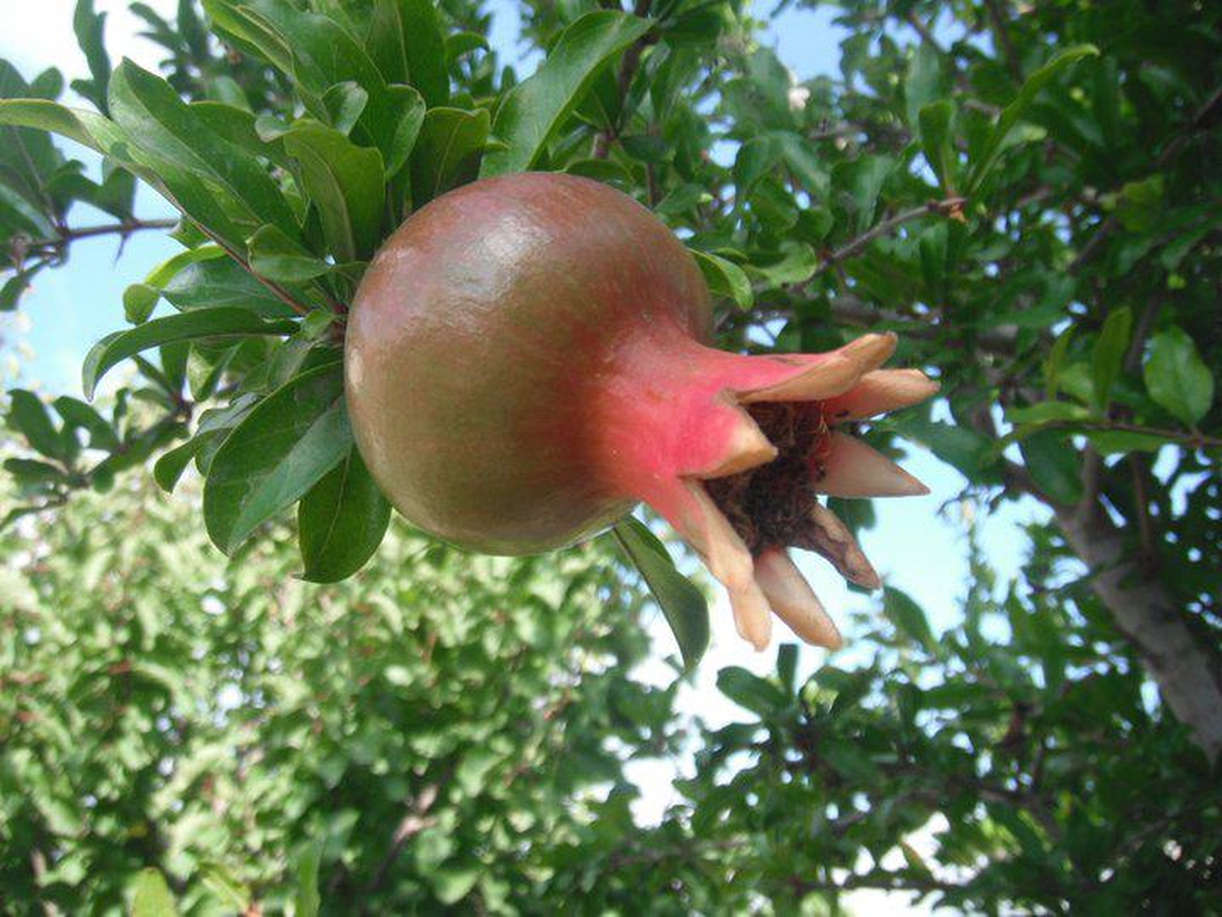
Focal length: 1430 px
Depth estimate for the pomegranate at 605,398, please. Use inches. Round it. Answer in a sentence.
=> The z-distance from the camera to the pomegranate at 605,398 is 9 in.
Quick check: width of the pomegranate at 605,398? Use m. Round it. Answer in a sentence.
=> Measured across, the pomegranate at 605,398 comes to 0.06 m.
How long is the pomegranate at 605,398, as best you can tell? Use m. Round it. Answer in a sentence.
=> From one end to the other, the pomegranate at 605,398 is roughly 0.10 m.
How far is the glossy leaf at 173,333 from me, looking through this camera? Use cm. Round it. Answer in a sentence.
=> The distance from the camera to the glossy leaf at 173,333 is 27 cm.
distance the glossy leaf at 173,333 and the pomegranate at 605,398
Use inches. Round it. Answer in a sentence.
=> In the real scene, the glossy leaf at 173,333 and the pomegranate at 605,398 are separated by 3 in, point to point.
